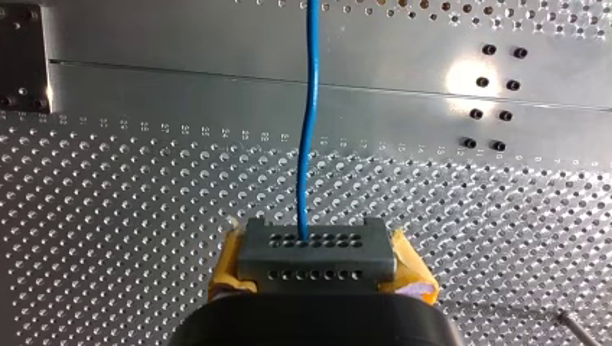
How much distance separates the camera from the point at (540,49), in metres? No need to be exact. About 0.41 metres.
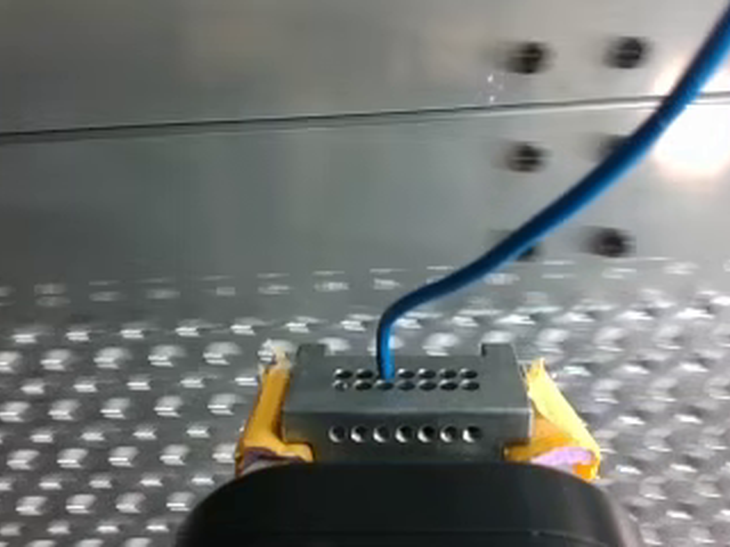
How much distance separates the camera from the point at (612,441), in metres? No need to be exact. About 0.25 metres.
